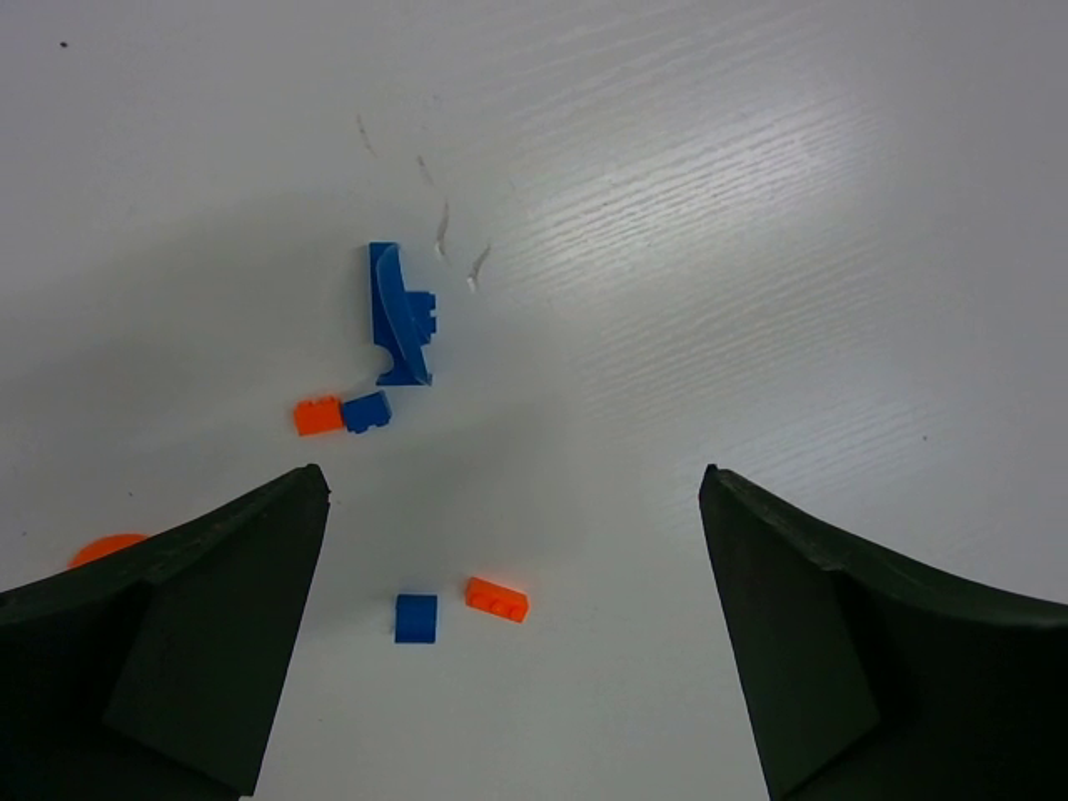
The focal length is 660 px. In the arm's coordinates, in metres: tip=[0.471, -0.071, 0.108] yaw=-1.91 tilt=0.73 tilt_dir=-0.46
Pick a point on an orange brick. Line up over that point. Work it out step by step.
Orange brick: at (488, 596)
Going straight down, the gripper lands at: (493, 412)
Error right in the picture ≈ -0.004 m
Error up in the picture ≈ -0.071 m
Picture right, in the arm's axes = (cos(yaw), sin(yaw)) = (cos(-1.91), sin(-1.91)) = (-0.333, -0.943)
Picture up, in the arm's axes = (-sin(yaw), cos(yaw)) = (0.943, -0.333)
Move = error right · picture right + error up · picture up = -0.004 · (-0.333, -0.943) + (-0.071) · (0.943, -0.333) = (-0.066, 0.027) m
Target = tip + move = (0.471, -0.071) + (-0.066, 0.027) = (0.405, -0.044) m
Distance to move = √((-0.066)² + 0.027²) = 0.071 m
Lined up before the move (within 0.02 m)? 0.071 ≥ 0.02, so no
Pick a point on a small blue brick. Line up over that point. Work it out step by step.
Small blue brick: at (418, 609)
Going straight down, the gripper lands at: (493, 412)
Error right in the picture ≈ -0.030 m
Error up in the picture ≈ -0.076 m
Picture right, in the arm's axes = (cos(yaw), sin(yaw)) = (cos(-1.91), sin(-1.91)) = (-0.333, -0.943)
Picture up, in the arm's axes = (-sin(yaw), cos(yaw)) = (0.943, -0.333)
Move = error right · picture right + error up · picture up = -0.030 · (-0.333, -0.943) + (-0.076) · (0.943, -0.333) = (-0.062, 0.054) m
Target = tip + move = (0.471, -0.071) + (-0.062, 0.054) = (0.409, -0.017) m
Distance to move = √((-0.062)² + 0.054²) = 0.082 m
Lined up before the move (within 0.02 m)? 0.082 ≥ 0.02, so no
